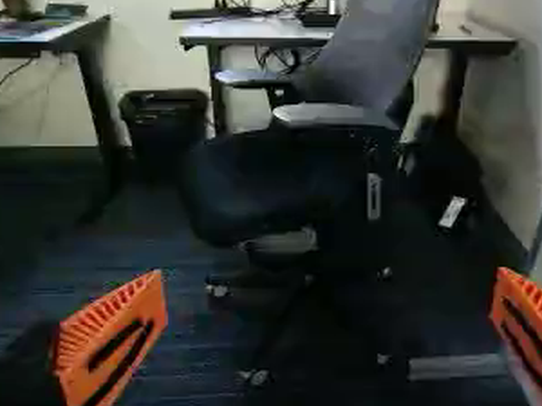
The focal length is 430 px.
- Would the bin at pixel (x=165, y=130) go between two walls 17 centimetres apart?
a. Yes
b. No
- b
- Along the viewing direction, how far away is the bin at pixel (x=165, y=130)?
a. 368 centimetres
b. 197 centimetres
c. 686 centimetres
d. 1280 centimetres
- b
